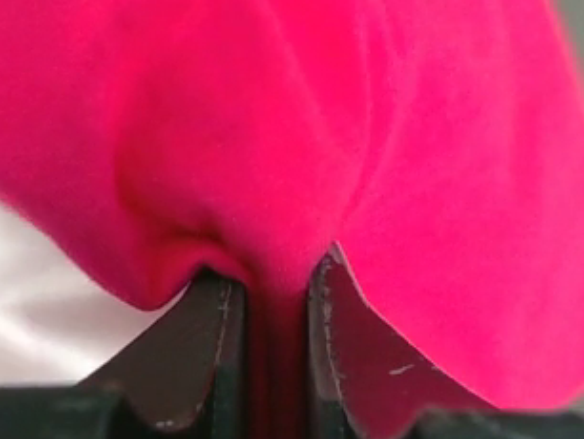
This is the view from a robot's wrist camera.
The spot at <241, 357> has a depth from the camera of 9.7 cm.
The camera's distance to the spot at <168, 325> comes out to 10.1 cm.
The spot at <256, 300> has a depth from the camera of 11.5 cm.
